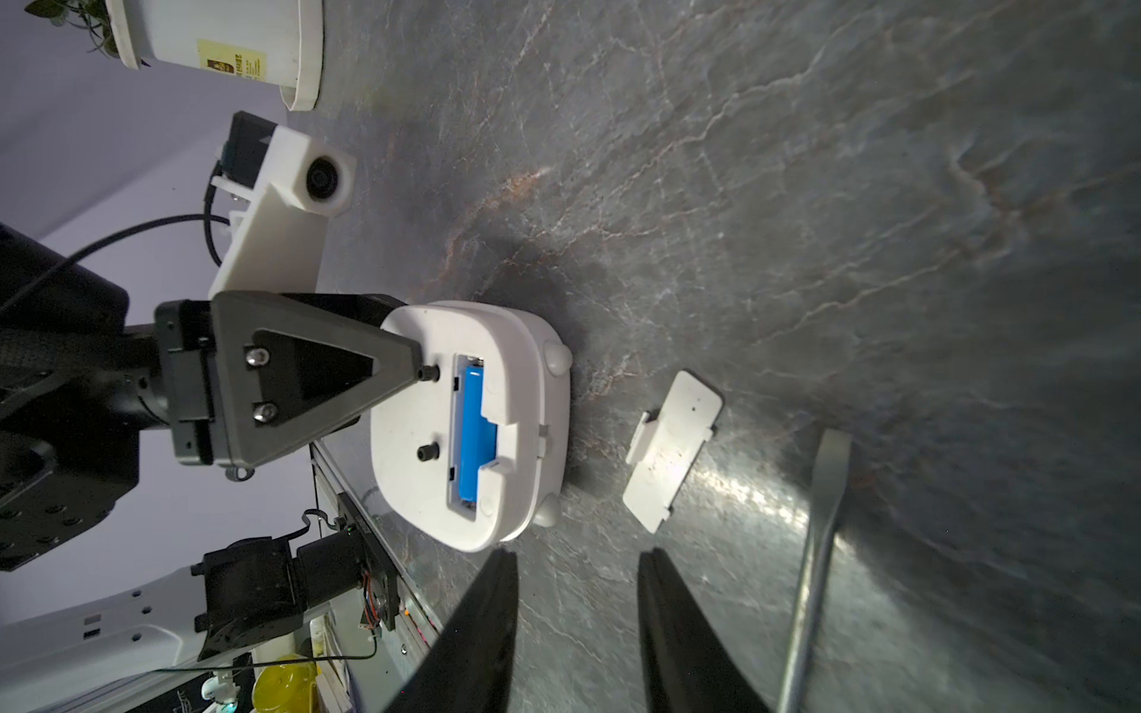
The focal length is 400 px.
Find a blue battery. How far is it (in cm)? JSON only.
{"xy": [477, 429], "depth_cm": 15.5}
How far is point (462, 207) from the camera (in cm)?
22.3
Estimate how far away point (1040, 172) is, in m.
0.071
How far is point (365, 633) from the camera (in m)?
0.497
